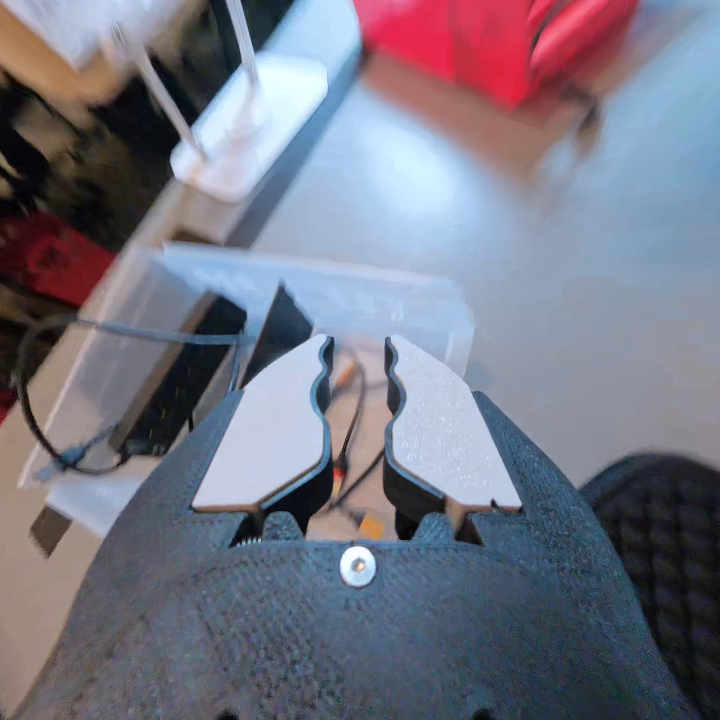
**From the viewpoint of this shot, is the red bin seen at x=467, y=47 under 100 millimetres away?**
no

**Is pixel x=690, y=200 nearer to the camera than pixel x=305, y=562, or the other way round?**
pixel x=305, y=562

**Taking depth into account, what's the distance between the red bin seen at x=467, y=47 and pixel x=353, y=434?**
402 millimetres

**What depth does the camera see pixel x=35, y=52 at?**
240 millimetres

**Depth to pixel x=317, y=210, please.**
358 millimetres

**Tell me how far into the scene pixel x=353, y=434 sits, measured from the camera.**
272 millimetres

**Let me know the depth of pixel x=57, y=10.**
239 millimetres

